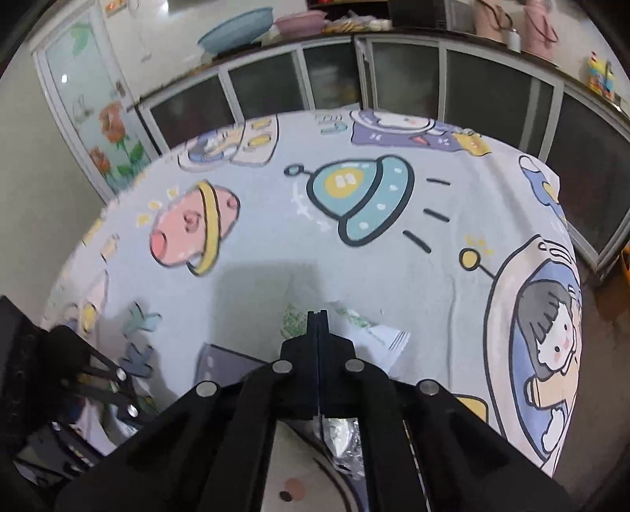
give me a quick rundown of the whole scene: A black gripper is reaching over a surface covered with a pale cloth printed with cartoon space characters, and a crinkly white and green packet and some shiny crumpled material are near its fingers. Behind it are cabinets with dark panels and a counter holding a blue basin, a pink basin and pink containers. A door with a flower design is at the left.
Could you estimate how far the cartoon space-print cloth at (354, 236) is from the camera? Answer in cm. Just the number. 23.4
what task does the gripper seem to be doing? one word Grasping
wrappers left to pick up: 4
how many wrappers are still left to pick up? 4 wrappers
Determine the distance from the cartoon space-print cloth at (354, 236) to the pale green packet at (366, 331). Answer in cm. Just the number. 11.7
